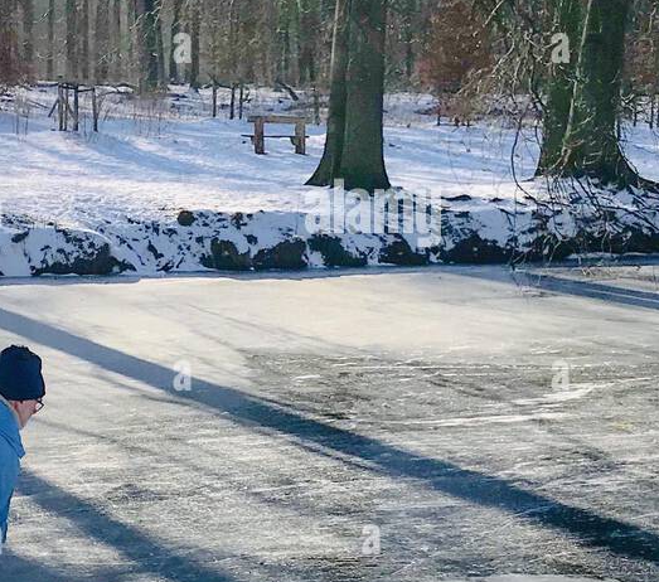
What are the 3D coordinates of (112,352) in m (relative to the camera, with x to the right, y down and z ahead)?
(-1.89, 0.53, 13.43)

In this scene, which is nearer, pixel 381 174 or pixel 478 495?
pixel 478 495

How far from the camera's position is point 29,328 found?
14.5m

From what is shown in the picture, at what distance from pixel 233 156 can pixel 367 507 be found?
2243 centimetres

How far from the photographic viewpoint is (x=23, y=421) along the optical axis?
5398 mm

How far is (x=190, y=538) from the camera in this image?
8.25 m

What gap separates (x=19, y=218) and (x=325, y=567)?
1191 centimetres

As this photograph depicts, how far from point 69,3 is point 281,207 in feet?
61.8

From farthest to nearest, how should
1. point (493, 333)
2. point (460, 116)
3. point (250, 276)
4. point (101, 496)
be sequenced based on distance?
point (460, 116) → point (250, 276) → point (493, 333) → point (101, 496)

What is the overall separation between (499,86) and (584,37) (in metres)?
4.72

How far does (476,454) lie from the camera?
33.2ft

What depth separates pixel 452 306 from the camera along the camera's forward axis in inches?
652

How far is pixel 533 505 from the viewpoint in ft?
29.3

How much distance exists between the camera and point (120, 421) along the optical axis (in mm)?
11012

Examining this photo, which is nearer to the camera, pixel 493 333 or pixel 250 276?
pixel 493 333

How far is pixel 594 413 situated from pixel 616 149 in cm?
1021

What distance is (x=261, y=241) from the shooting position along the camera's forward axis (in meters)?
19.3

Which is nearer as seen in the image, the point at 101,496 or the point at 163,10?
the point at 101,496

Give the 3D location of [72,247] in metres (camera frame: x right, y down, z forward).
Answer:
(-3.05, -0.52, 18.32)

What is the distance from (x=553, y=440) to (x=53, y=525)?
3739mm

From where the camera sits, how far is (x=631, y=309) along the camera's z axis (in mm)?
16589

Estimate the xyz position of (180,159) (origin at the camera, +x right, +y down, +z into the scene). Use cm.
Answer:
(-289, -257, 2996)

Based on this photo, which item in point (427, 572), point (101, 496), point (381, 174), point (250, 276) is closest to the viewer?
point (427, 572)
